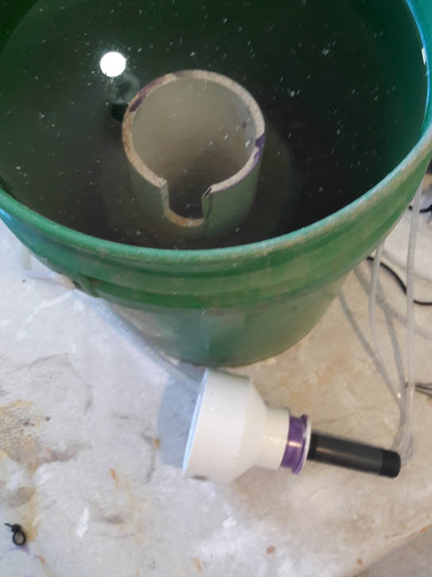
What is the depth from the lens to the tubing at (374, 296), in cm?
56.7
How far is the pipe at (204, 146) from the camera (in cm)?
42.2
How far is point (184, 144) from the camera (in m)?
0.378
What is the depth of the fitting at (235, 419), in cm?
56.5
